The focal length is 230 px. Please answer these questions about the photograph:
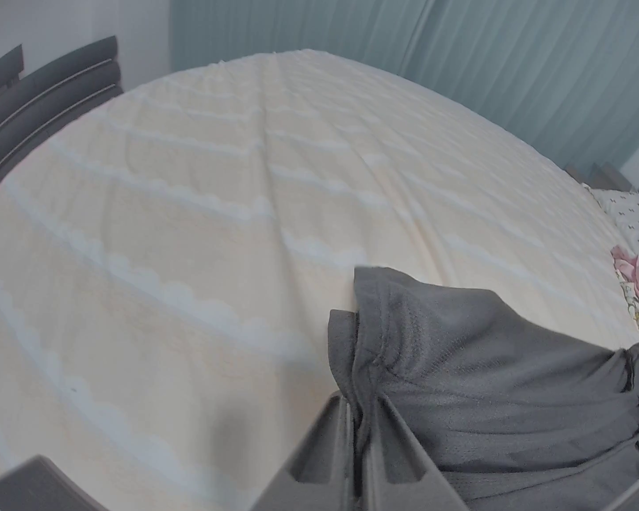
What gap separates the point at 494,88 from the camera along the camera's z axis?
2.920ft

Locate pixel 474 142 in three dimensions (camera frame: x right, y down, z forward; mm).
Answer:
(355, -280, 439)

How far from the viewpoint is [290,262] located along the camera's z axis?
0.14m

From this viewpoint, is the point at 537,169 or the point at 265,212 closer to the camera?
the point at 265,212

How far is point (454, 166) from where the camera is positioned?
0.984 ft

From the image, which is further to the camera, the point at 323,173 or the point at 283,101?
the point at 283,101

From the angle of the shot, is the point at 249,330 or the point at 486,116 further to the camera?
the point at 486,116

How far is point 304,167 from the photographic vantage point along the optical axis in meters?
0.21

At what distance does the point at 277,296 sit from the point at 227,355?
0.135ft

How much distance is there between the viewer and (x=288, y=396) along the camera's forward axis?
0.314 feet

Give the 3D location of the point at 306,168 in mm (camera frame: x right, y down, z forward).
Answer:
(-13, -81, 209)

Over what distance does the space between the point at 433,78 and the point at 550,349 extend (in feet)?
4.79

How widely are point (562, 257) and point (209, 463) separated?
17.64 inches

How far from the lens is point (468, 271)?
16.9cm

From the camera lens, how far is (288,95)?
0.34 metres

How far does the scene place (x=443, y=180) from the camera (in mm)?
260

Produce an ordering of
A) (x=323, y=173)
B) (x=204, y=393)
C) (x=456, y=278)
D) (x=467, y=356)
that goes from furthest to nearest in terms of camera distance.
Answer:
(x=323, y=173), (x=456, y=278), (x=467, y=356), (x=204, y=393)

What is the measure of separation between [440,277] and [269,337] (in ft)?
0.42

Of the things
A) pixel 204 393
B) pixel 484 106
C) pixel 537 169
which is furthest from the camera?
pixel 484 106

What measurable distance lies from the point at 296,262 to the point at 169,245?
8.2cm

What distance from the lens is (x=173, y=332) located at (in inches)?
4.12

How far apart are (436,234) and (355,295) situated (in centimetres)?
10.8

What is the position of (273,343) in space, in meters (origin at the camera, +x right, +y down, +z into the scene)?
(-0.024, 0.043, 0.110)
